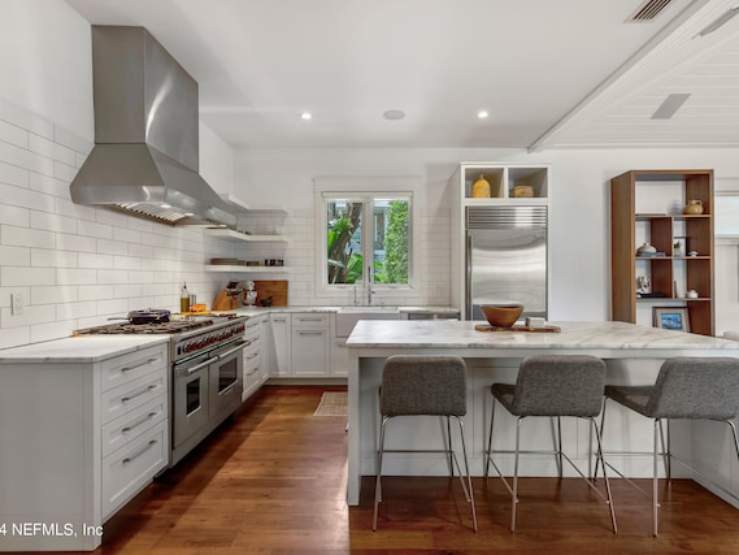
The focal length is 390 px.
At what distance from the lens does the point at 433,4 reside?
2.41 meters

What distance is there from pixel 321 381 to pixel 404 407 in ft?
9.47

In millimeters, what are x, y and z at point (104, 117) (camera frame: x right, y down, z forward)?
(-1779, -1072, 2671)

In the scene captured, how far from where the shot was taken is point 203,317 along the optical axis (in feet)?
11.2

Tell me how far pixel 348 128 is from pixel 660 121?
335 centimetres

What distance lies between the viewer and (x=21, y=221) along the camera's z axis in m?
2.12

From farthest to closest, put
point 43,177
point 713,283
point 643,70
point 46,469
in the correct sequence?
point 713,283, point 643,70, point 43,177, point 46,469

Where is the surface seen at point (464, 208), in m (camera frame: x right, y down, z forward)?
(1.11, -0.80, 4.56)

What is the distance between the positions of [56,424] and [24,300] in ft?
2.38

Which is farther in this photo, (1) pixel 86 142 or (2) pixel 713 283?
(2) pixel 713 283

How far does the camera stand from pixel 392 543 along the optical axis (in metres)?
1.92

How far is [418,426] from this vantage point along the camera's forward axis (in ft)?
8.25

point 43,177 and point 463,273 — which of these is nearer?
point 43,177

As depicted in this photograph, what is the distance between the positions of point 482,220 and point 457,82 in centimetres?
162

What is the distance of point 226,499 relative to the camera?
2329 mm

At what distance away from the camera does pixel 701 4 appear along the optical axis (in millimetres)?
2258

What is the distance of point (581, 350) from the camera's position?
214 centimetres

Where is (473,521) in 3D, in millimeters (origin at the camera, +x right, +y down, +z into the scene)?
(546, 1283, 2056)

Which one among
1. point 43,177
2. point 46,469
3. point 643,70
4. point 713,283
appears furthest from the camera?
point 713,283

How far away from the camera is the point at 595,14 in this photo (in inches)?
97.8

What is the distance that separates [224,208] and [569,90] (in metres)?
3.29

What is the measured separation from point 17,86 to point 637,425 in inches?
161

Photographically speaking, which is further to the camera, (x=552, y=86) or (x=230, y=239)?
(x=230, y=239)
